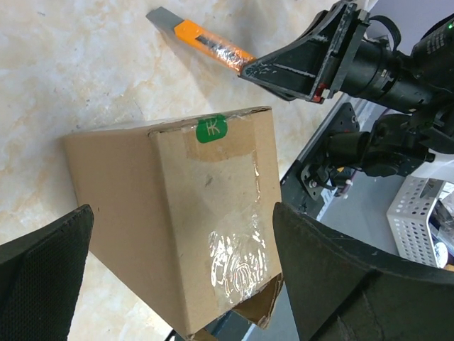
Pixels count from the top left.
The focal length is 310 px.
What's the actual width across the green sticker seen at (x=211, y=128) (inches)? -> 0.5 inches
How far does the camera sit from the green sticker seen at (x=211, y=128) (inches)? -> 6.6 inches
I want to know how far the box seen at (x=176, y=180) is from the camera. Answer in inches. -> 6.2 inches
